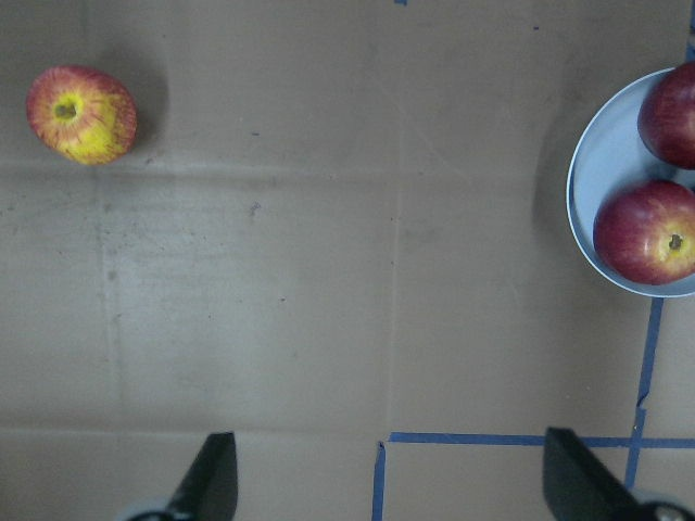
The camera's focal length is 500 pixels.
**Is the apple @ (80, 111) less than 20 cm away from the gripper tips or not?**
no

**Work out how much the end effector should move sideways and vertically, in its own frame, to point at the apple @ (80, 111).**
20.4 cm left; 14.4 cm up

